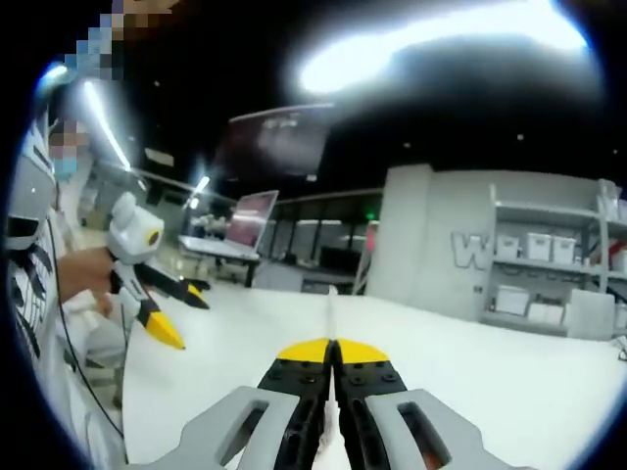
I wonder if the laptop-like display at [250, 215] is further away from the camera than the spot at pixel [485, 256]. (Y/N) -> N
distance from the large dark screen at [274, 142] to the spot at pixel [354, 337] in millimeters? Just the number. -> 763
How far is it from the laptop-like display at [250, 215] over to the spot at pixel [306, 115] in millimeters? Just the number. -> 480
Let me know the depth of the large dark screen at [274, 142]. [millimeters] Just the number. -> 760
Tell me the distance from the camera to the spot at pixel [306, 115]. [millimeters] Just the number. -> 729
Is the spot at pixel [354, 337] located more distant from the camera compared to the spot at pixel [465, 258]? (Y/N) -> N
Could you figure out which of the spot at pixel [314, 276] and the spot at pixel [313, 209] is farther away? -> spot at pixel [313, 209]
Tell me the distance from the viewpoint to the spot at pixel [333, 356]. [millimeters] Just the number. -> 103
